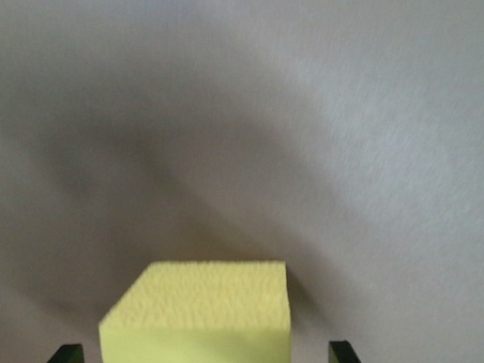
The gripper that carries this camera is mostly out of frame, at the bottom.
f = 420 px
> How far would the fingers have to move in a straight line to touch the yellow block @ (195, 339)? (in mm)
47 millimeters
